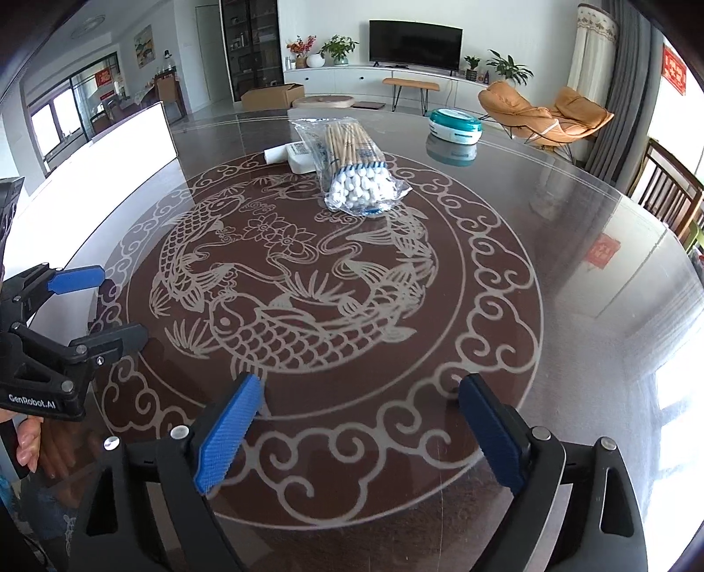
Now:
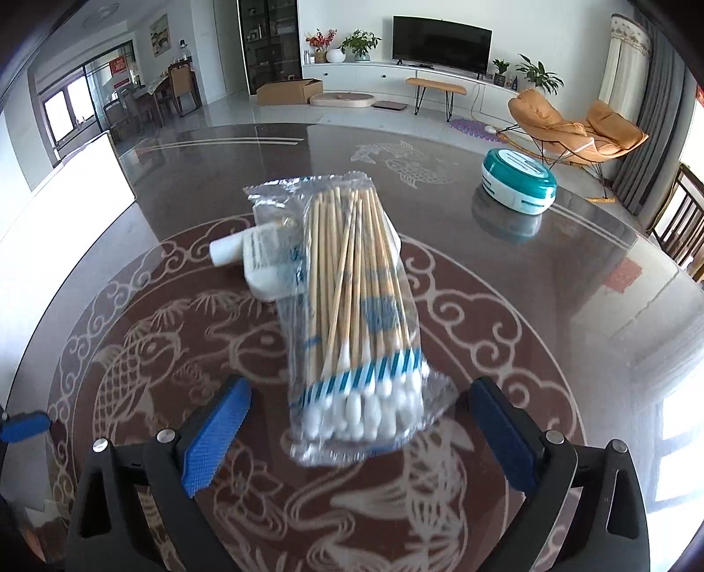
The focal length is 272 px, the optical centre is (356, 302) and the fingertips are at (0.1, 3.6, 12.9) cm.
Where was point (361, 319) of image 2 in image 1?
[356, 154]
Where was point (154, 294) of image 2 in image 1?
[217, 185]
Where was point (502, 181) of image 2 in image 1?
[441, 124]
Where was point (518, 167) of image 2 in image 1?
[452, 115]
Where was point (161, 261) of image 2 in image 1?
[218, 173]
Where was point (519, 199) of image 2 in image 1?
[453, 133]
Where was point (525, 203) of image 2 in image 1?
[457, 135]
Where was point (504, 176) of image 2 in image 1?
[442, 121]
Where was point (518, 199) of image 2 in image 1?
[452, 133]
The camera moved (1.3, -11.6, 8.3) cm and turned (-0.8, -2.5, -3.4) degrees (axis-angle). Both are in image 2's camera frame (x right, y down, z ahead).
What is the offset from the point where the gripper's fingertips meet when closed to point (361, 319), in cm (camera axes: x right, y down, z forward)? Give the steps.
In image 1: (356, 154)
Lens distortion: too large to triangulate
Depth by eye ≈ 9.1 cm
Right of the camera = (x - centre x) * depth / focal length = (361 - 356) * 9.1 / 272 = 0.2 cm
Down from the camera = (y - centre y) * depth / focal length = (319 - 302) * 9.1 / 272 = 0.6 cm
Offset = (right, down, depth) - fingertips = (0.2, 0.6, 9.1) - (0.1, 3.6, 12.9) = (0.1, -3.0, -3.8) cm
Between the fingers? no
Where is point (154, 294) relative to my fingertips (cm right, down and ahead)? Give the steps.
In image 1: (217, 185)
Lens distortion: too large to triangulate
Depth by eye ≈ 13.7 cm
Right of the camera ≈ -12.8 cm
Down from the camera ≈ -0.5 cm
Offset = (right, down, depth) - fingertips = (-12.8, -0.5, 13.7) - (0.1, 3.6, 12.9) = (-12.9, -4.1, 0.8) cm
Between the fingers? no
